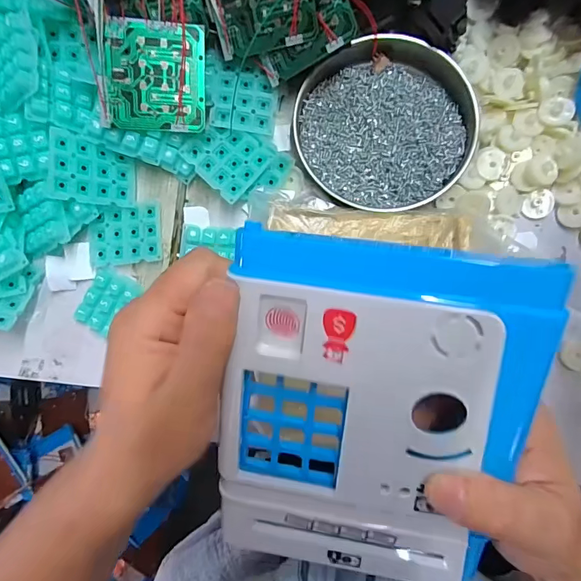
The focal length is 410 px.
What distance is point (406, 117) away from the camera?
12.73 inches

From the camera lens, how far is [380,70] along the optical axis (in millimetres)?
329

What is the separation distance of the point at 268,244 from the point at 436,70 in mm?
254

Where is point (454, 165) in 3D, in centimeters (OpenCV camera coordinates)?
(12.5, -9.6, 31.1)

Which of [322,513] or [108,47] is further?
[108,47]

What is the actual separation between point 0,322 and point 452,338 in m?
0.314

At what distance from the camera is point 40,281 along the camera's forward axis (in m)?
0.327

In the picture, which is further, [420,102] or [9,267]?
[420,102]

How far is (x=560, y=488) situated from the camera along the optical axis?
175 mm

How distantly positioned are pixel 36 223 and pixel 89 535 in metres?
0.225

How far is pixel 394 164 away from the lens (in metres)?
0.321

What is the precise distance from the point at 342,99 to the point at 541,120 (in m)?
0.151

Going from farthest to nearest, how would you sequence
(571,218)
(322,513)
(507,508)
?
(571,218) > (322,513) > (507,508)

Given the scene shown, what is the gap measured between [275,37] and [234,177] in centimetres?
10.3

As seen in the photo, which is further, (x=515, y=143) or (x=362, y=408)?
(x=515, y=143)

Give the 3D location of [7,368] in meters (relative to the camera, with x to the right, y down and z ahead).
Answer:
(-0.228, 0.063, 0.327)

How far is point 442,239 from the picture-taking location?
0.972ft

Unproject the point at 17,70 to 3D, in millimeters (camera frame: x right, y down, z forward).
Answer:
(-189, -153, 282)

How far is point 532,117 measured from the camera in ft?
1.016

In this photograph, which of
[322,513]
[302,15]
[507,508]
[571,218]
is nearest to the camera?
[507,508]

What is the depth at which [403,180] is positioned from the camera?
31.9 centimetres

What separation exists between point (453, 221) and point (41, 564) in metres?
0.321

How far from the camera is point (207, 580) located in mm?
327
